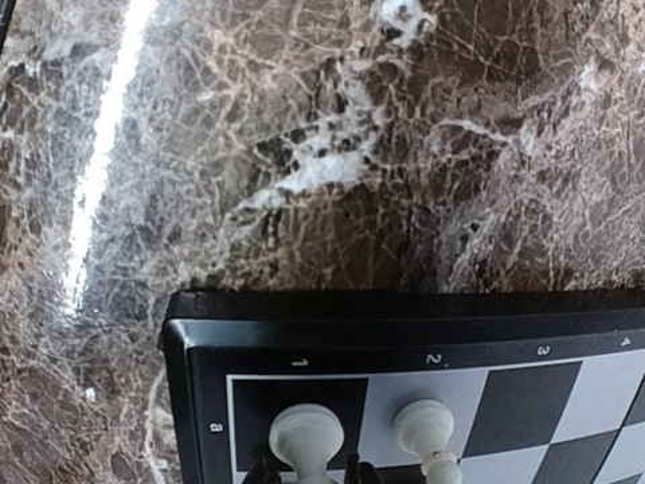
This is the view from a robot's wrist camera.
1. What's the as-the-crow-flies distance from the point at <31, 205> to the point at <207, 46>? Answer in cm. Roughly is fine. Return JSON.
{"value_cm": 6}
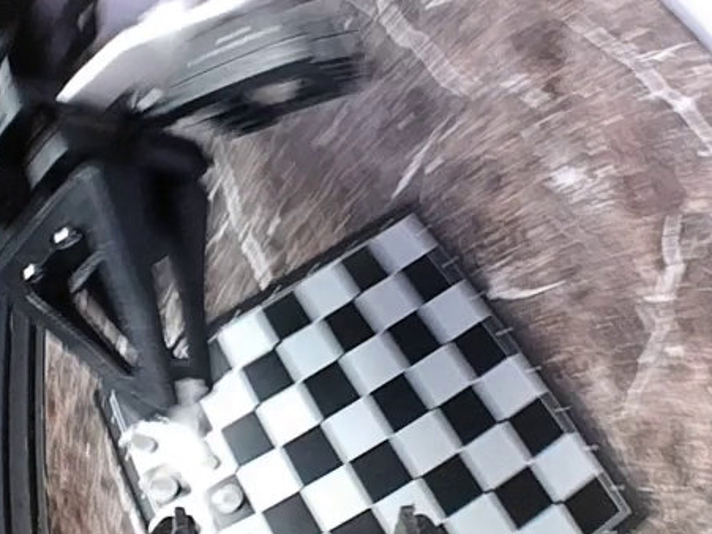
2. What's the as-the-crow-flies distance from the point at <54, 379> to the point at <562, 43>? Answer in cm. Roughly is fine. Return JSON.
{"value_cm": 56}
